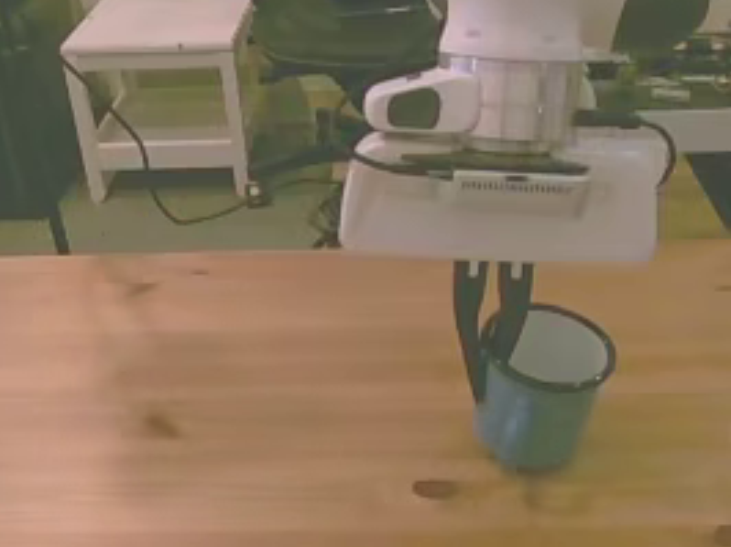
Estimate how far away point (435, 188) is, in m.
0.667
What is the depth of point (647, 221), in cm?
67.3
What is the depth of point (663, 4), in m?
0.678
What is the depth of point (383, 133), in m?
0.648
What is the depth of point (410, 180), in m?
0.665
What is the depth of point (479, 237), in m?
0.674
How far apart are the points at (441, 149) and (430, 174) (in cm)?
2.2
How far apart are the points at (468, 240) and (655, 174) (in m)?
0.122
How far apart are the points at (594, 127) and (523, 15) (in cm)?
9.4
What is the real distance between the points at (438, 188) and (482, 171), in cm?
2.9
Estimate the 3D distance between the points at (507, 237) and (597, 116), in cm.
9.2
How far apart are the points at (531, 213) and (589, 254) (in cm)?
4.6
